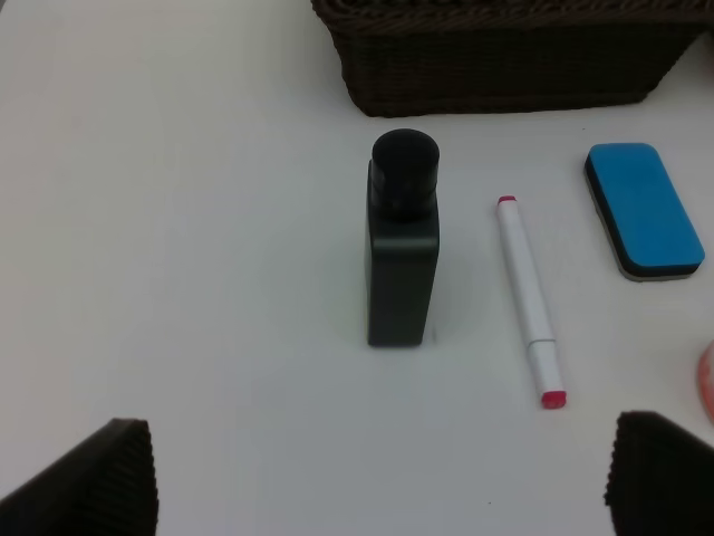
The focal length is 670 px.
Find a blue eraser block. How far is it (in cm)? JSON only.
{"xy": [644, 207], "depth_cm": 46.2}
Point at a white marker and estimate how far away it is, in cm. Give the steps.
Position in the image: (527, 298)
Edges: (517, 306), (544, 299)
Span in pixels = √((544 - 517)² + (306 - 299)²) = 28 px
True span ≈ 1.7 cm
Depth = focal length · true span / span in pixels = 670 · 1.7 / 28 = 40.7 cm
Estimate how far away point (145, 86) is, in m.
0.546
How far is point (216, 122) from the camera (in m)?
0.525
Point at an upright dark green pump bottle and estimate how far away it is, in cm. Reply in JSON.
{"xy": [404, 250], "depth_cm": 33.2}
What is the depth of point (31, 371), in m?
0.397
